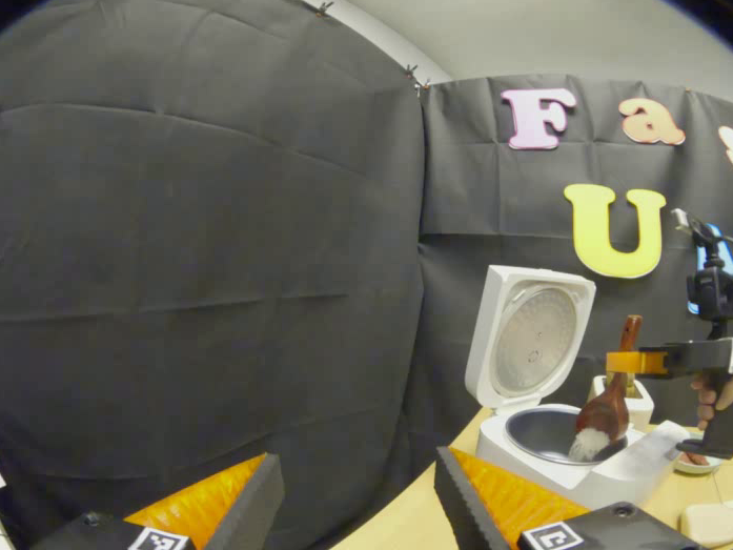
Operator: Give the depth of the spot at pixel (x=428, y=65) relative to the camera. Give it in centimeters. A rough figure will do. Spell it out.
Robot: Two hundred fifty-one centimetres
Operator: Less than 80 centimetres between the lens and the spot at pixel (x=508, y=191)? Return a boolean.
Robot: False
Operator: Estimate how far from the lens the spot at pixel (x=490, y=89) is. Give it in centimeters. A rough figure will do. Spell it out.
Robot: One hundred seventeen centimetres
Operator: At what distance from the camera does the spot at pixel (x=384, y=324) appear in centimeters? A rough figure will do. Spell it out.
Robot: One hundred eight centimetres
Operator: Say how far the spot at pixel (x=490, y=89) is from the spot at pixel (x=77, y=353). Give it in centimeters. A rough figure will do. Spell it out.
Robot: One hundred sixty-six centimetres
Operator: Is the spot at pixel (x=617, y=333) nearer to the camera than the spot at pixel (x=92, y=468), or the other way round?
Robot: The spot at pixel (x=92, y=468)
